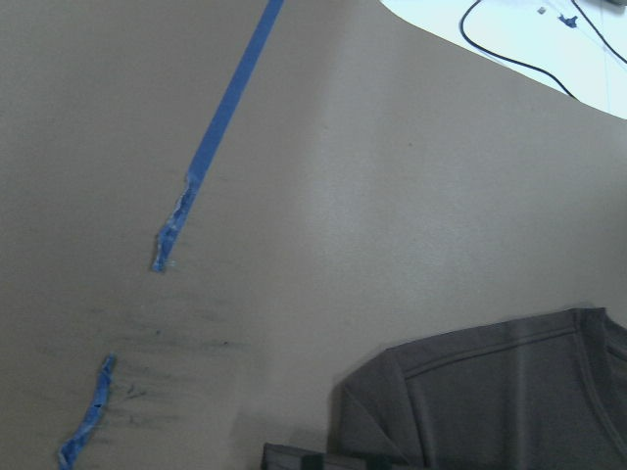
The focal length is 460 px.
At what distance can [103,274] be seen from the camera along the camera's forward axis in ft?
0.730

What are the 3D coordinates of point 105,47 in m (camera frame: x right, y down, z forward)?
(-0.125, -0.114, 0.273)

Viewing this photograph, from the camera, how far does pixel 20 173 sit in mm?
230

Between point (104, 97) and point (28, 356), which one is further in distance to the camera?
point (104, 97)

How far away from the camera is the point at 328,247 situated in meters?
0.264

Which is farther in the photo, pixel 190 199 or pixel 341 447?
pixel 190 199

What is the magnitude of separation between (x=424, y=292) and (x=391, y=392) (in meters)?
0.063

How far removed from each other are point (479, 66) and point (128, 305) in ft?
1.033

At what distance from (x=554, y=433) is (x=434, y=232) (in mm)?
133

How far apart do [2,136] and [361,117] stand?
20.9 cm

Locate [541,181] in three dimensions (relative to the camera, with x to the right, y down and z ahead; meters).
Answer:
(0.167, -0.041, 0.334)

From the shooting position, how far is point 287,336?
0.237m

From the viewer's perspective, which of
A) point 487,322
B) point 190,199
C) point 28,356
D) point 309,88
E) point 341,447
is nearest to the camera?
point 28,356

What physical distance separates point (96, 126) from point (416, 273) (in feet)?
0.660

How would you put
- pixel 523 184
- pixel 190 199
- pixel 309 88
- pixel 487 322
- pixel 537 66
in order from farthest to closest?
pixel 537 66
pixel 523 184
pixel 309 88
pixel 487 322
pixel 190 199

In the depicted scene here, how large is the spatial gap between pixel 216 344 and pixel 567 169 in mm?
290

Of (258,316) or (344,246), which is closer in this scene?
(258,316)

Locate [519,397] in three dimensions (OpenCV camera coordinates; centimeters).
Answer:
(11.7, 9.1, 26.0)

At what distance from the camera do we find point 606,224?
1.102ft

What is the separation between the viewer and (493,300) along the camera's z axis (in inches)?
11.09

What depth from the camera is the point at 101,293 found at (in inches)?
8.62

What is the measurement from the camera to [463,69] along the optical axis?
0.358m

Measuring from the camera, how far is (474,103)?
346 millimetres
